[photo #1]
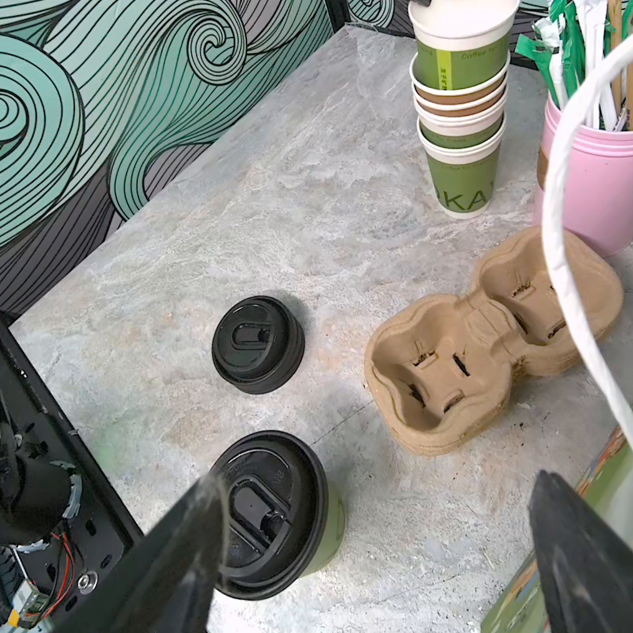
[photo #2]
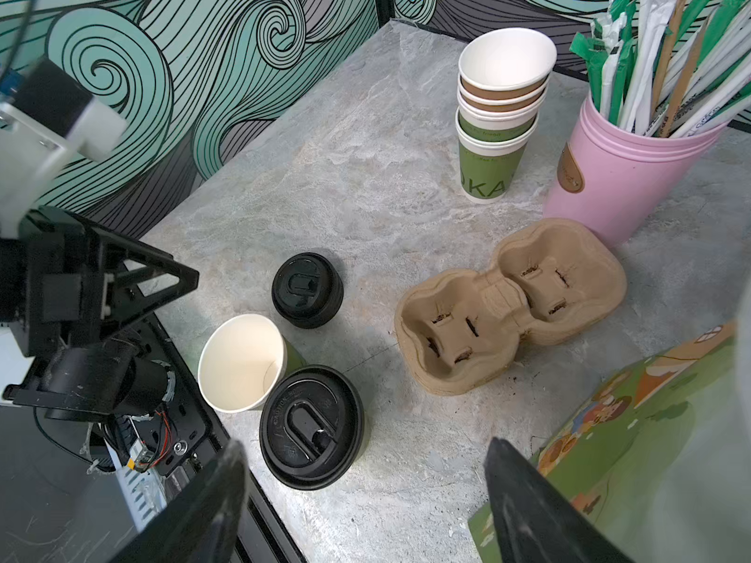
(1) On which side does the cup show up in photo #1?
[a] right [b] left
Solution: [a]
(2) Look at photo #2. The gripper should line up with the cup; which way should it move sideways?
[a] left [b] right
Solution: [a]
